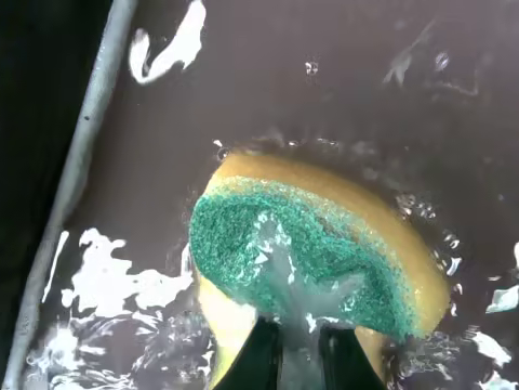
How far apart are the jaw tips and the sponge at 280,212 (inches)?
About 1.4 inches.
